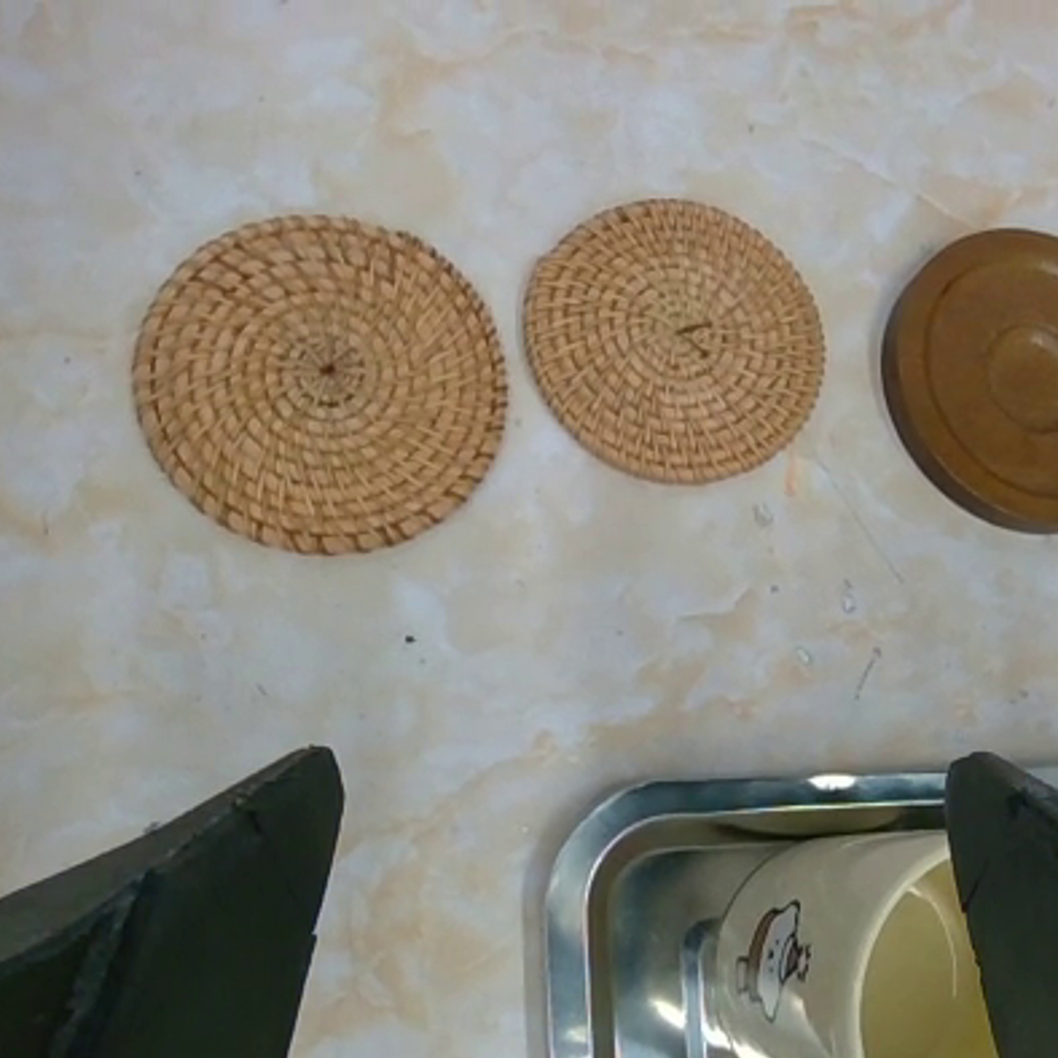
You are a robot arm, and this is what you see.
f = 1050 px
Prompt: Jaw opening for the woven coaster at (315, 355)?
Response: 0.106 metres

Prompt: Give an estimate of the distance between the wooden coaster at (1027, 363) and the woven coaster at (315, 355).
Response: 0.237 metres

Prompt: Which is the more faraway one, the woven coaster at (315, 355) or the wooden coaster at (1027, 363)?
Response: the wooden coaster

